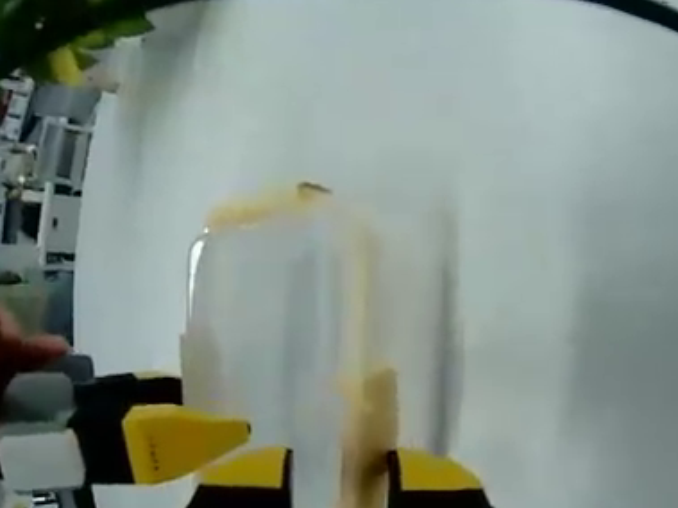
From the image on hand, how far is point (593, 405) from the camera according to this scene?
11.8 centimetres

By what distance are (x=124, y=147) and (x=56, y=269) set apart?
2.374 metres

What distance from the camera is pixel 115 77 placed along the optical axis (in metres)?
0.613

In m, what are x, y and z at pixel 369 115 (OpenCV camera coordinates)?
(0.018, -0.081, 0.210)

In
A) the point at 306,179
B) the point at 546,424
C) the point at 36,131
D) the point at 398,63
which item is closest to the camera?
the point at 546,424

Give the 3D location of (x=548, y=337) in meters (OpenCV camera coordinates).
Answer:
(0.086, 0.033, 0.136)

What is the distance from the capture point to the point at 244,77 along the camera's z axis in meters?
0.309

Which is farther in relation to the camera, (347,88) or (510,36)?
(347,88)

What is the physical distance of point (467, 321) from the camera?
0.530ft

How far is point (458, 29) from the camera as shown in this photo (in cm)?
17.3

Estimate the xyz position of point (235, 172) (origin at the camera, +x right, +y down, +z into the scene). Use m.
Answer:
(-0.085, -0.067, 0.298)

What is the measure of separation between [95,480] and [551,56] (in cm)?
25.4

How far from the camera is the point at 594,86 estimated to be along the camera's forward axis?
12.6 centimetres

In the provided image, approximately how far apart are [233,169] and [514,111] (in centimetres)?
22.3

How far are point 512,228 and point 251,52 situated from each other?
0.282 meters

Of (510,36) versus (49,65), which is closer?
(510,36)

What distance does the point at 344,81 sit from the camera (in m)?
0.225

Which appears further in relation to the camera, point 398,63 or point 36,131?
point 36,131

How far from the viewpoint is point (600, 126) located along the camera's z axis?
12.5 centimetres

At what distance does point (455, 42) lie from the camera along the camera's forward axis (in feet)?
0.571

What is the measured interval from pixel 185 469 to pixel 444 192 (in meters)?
0.162

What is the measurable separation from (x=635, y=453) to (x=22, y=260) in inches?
127.94

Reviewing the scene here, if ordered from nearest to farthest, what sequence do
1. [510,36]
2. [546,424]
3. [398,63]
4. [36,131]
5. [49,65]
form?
[546,424] < [510,36] < [398,63] < [49,65] < [36,131]
